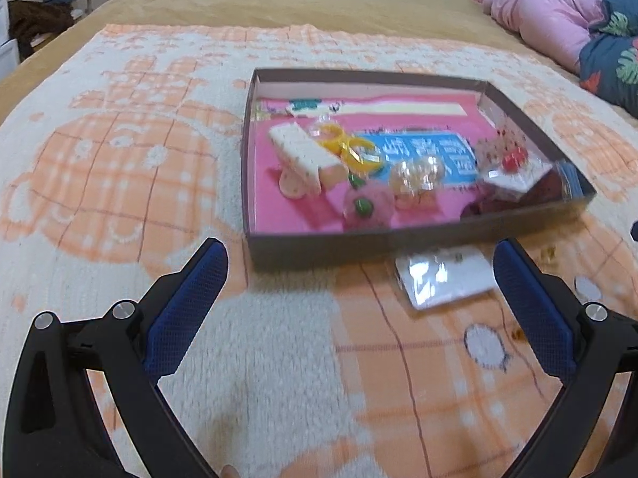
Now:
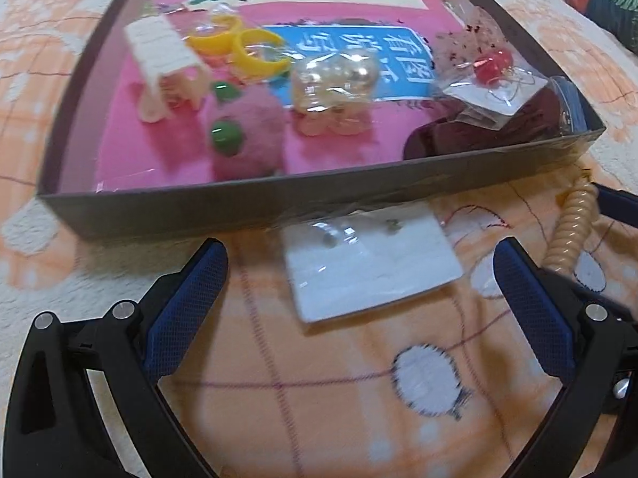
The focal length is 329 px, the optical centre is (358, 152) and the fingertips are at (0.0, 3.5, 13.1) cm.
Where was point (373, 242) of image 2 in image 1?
[448, 266]
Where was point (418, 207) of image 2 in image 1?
[472, 247]
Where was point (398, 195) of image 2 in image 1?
[459, 241]
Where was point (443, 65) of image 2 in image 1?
[483, 161]
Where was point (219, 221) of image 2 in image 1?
[352, 257]
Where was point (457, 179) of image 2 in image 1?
[494, 231]
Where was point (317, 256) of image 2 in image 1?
[418, 274]
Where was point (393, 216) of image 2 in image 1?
[459, 252]
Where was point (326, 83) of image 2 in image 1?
[413, 177]
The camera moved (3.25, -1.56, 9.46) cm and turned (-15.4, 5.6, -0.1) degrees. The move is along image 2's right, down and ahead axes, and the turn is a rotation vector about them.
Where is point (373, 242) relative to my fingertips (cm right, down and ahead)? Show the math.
In image 1: (448, 266)
Lens distortion: too large to triangulate
Depth ≈ 12.2 cm
Right of the camera = (x - centre x) · depth / focal length = (373 - 358) · 12.2 / 329 = 0.6 cm
Down from the camera = (y - centre y) · depth / focal length = (242 - 152) · 12.2 / 329 = 3.3 cm
From the fingertips = (right, down, depth) - fingertips = (0.6, 3.3, 12.2) - (0.0, 3.5, 13.1) = (0.6, -0.2, -0.9) cm
Between the fingers? yes
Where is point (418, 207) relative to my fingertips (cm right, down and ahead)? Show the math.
In image 1: (472, 247)
Lens distortion: too large to triangulate
Depth ≈ 13.6 cm
Right of the camera = (x - centre x) · depth / focal length = (418 - 358) · 13.6 / 329 = 2.5 cm
Down from the camera = (y - centre y) · depth / focal length = (207 - 152) · 13.6 / 329 = 2.3 cm
From the fingertips = (right, down, depth) - fingertips = (2.5, 2.3, 13.6) - (0.0, 3.5, 13.1) = (2.5, -1.2, 0.5) cm
Between the fingers? maybe
